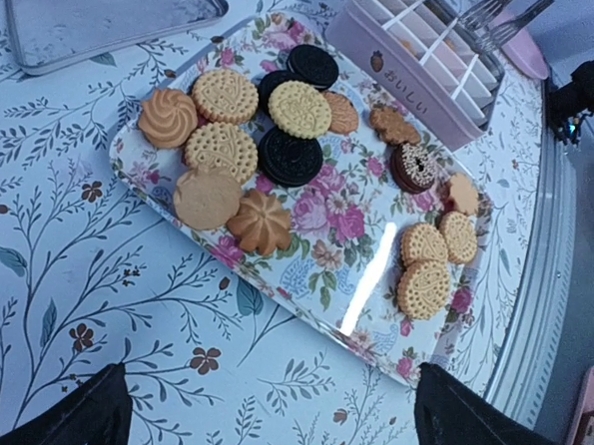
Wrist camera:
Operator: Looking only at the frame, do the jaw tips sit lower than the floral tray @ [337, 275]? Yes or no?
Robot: Yes
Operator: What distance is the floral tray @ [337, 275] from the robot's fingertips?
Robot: 5.8in
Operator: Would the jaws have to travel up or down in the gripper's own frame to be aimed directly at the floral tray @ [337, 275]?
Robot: Down
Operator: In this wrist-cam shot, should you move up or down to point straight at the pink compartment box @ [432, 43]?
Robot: Up
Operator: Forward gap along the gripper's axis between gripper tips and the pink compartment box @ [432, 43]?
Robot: 11.3in
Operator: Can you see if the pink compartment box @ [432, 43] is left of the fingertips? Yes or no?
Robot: No
